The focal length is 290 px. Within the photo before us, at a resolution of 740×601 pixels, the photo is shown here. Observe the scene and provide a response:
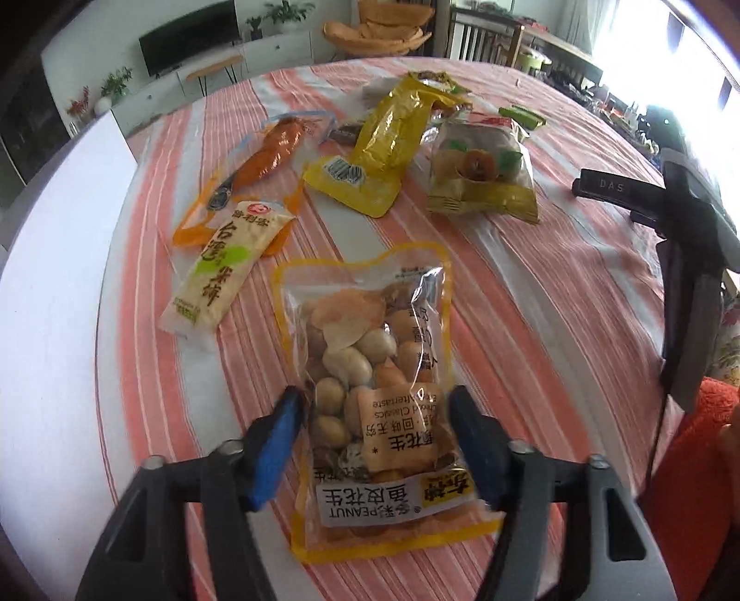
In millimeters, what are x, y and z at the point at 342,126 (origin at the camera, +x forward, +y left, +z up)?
(212, 29, 170)

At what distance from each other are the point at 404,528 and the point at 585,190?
0.826ft

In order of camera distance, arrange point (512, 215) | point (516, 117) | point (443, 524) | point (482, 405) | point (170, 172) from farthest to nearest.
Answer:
point (516, 117), point (170, 172), point (512, 215), point (482, 405), point (443, 524)

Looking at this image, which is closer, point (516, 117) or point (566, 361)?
point (566, 361)

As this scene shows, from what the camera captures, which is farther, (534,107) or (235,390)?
(534,107)

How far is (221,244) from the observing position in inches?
5.70

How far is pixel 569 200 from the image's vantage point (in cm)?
20.1

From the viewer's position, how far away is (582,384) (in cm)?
12.9

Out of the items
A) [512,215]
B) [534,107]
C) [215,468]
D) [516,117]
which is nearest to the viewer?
[215,468]

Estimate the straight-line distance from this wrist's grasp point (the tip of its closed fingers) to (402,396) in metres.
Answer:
0.029

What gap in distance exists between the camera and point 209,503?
0.049 m

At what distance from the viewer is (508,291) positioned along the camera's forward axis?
0.154 m

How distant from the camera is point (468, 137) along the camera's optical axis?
138 mm

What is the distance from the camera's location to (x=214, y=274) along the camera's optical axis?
0.450ft

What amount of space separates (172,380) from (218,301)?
0.176ft

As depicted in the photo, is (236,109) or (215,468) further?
(236,109)

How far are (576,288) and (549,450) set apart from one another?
0.109 meters

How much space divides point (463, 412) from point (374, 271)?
3.63 inches

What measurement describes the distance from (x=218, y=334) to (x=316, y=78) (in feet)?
1.395

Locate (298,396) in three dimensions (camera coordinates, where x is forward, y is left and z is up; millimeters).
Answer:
(108, 31, -32)

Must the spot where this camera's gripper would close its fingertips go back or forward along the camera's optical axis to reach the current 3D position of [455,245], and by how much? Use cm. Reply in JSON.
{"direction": "forward", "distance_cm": 3.7}

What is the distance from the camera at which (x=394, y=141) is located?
0.185 metres

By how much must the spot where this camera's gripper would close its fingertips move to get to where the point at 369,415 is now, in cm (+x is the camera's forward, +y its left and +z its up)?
(-2.9, 0.2, -0.2)

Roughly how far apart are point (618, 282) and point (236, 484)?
0.860ft

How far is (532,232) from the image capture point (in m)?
0.177

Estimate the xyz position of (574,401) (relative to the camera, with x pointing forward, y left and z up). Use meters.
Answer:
(0.124, -0.111, -0.048)

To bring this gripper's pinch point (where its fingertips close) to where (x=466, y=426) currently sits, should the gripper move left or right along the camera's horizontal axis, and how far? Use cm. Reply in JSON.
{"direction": "right", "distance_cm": 3.1}
